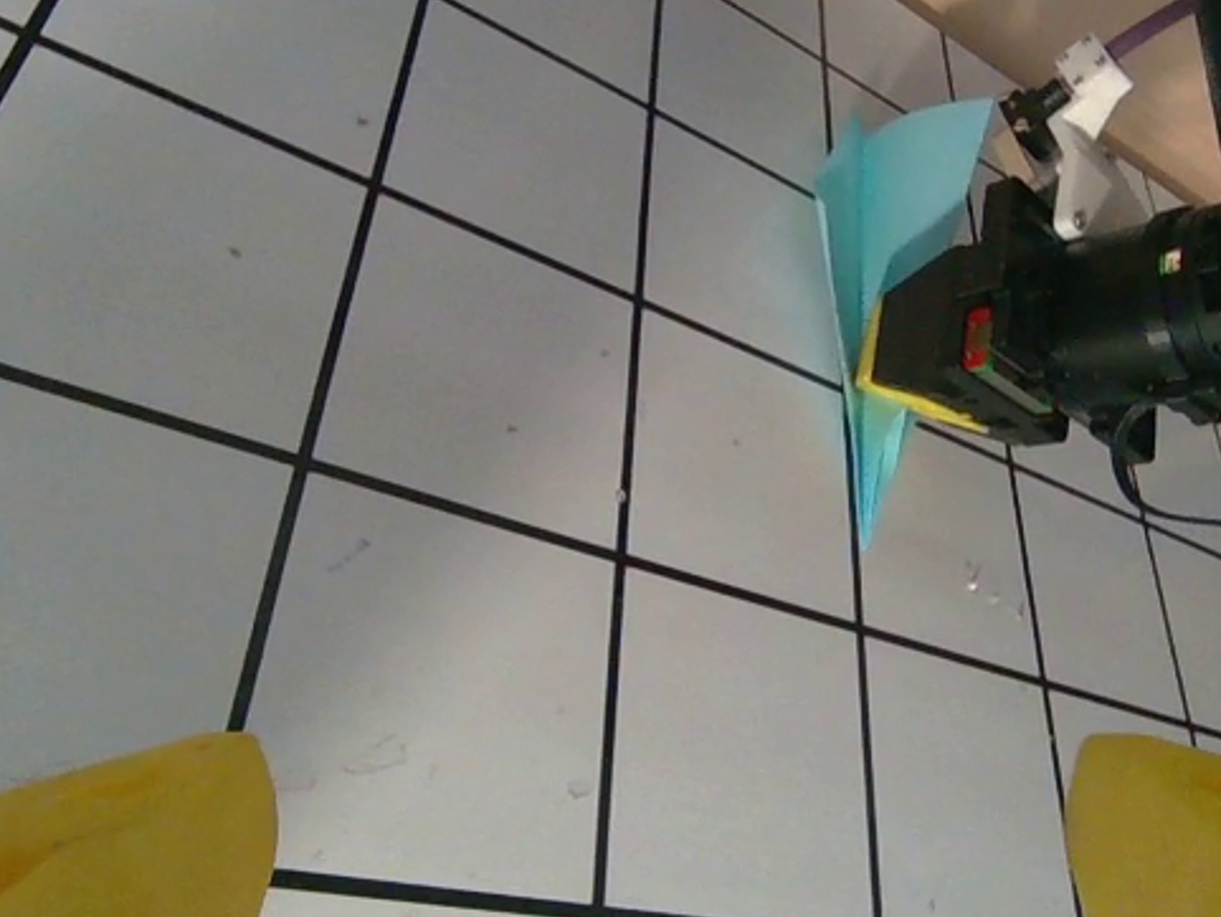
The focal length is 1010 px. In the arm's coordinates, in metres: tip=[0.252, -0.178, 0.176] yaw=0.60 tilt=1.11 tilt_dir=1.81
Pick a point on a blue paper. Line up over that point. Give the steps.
Blue paper: at (892, 186)
Spot straight below the gripper: (211, 909)
Offset right in the picture ~ 0.204 m
Offset up in the picture ~ 0.283 m
Picture right, in the arm's axes = (cos(yaw), sin(yaw)) = (cos(0.60), sin(0.60)) = (0.825, 0.565)
Picture up, in the arm's axes = (-sin(yaw), cos(yaw)) = (-0.565, 0.825)
Move = offset right * picture right + offset up * picture up = 0.204 * (0.825, 0.565) + 0.283 * (-0.565, 0.825) = (0.008, 0.349) m
Target = tip + move = (0.252, -0.178) + (0.008, 0.349) = (0.260, 0.171) m
Length of the move = sqrt(0.008**2 + 0.349**2) = 0.349 m
Already lined up (within 0.02 m)? 0.349 >= 0.02, so no
